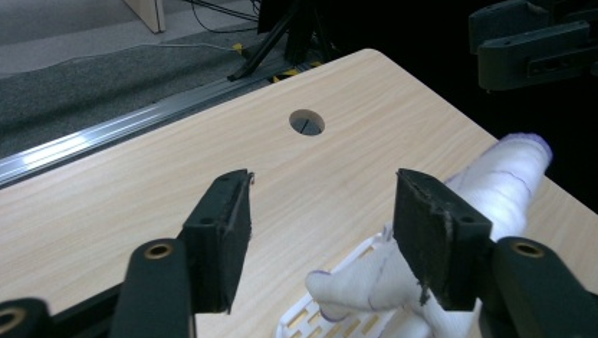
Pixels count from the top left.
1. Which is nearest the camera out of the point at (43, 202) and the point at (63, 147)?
Looking at the point at (43, 202) and the point at (63, 147), what sits nearer the lens is the point at (43, 202).
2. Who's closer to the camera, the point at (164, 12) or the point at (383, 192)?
Of the point at (164, 12) and the point at (383, 192), the shallower in depth is the point at (383, 192).
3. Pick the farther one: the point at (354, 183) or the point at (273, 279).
Of the point at (354, 183) and the point at (273, 279), the camera is farther from the point at (354, 183).
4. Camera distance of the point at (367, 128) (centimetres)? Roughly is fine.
The distance from the camera to the point at (367, 128) is 44 cm.
